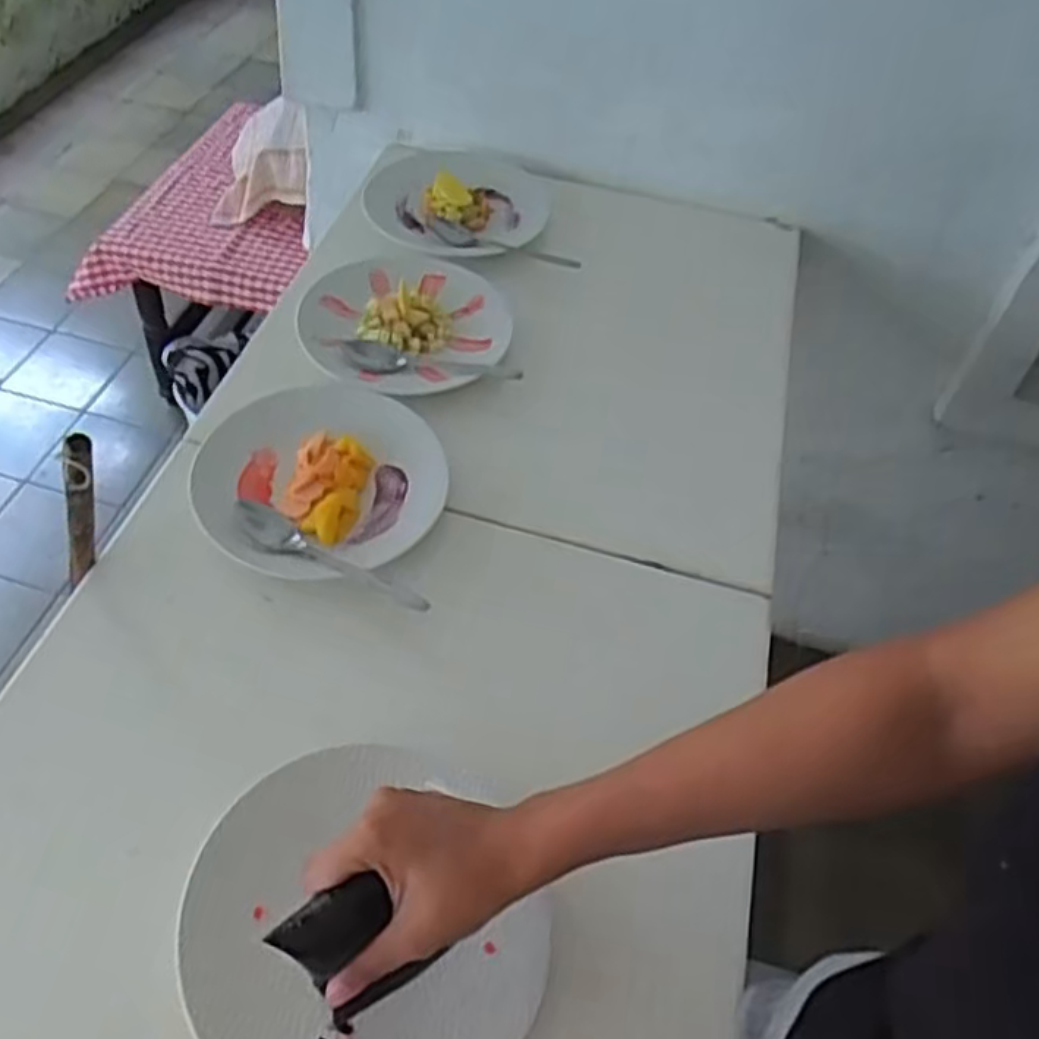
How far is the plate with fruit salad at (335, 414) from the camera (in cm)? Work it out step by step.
Edge pixels: (189, 482), (449, 482)
Actual span ≈ 21.5 cm
Span in pixels = 449 - 189 = 260 px
Focal length ≈ 920 px
Distance from the camera = focal length * actual span / span in pixels = 920 * 21.5 / 260 = 76.1 cm
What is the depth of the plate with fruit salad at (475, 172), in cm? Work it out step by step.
Edge pixels: (361, 194), (551, 207)
Actual span ≈ 22.3 cm
Span in pixels = sqrt((551 - 361)^2 + (207 - 194)^2) = 190 px
Distance from the camera = focal length * actual span / span in pixels = 920 * 22.3 / 190 = 108.0 cm
